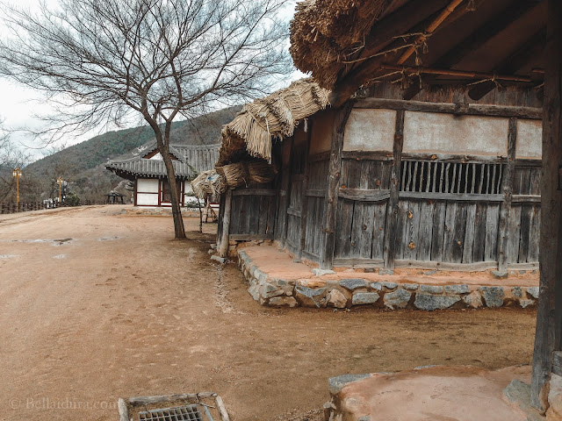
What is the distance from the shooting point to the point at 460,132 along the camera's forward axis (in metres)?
6.41

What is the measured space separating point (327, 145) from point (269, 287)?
8.24 feet

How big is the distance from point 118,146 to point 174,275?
2532 inches

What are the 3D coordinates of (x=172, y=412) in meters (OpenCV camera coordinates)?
(-0.89, 1.66, 3.27)

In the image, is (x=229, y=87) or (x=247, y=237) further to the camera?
(x=229, y=87)

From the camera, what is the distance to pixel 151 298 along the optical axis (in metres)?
6.52

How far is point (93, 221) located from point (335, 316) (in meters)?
17.6

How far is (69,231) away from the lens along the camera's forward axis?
15375mm

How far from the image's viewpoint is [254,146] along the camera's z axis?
20.8ft

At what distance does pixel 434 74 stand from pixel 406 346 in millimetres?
3072

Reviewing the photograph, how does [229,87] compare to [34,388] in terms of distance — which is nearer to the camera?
[34,388]

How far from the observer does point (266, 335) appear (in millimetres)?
5027

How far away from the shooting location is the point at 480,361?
4242 mm

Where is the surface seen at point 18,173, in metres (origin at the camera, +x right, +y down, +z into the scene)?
(-19.01, -2.70, 28.80)

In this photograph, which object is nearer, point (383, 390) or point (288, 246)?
point (383, 390)

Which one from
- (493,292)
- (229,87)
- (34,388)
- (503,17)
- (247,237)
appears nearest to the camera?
(503,17)

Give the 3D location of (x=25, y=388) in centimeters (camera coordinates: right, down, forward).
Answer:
(-226, 158, 354)

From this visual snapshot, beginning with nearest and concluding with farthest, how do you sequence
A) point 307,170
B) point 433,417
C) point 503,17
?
1. point 433,417
2. point 503,17
3. point 307,170

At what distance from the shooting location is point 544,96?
7.91 ft

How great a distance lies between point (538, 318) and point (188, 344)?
3.62 meters

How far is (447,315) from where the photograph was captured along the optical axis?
19.4 feet

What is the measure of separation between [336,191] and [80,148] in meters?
75.9

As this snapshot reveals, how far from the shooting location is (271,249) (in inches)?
355
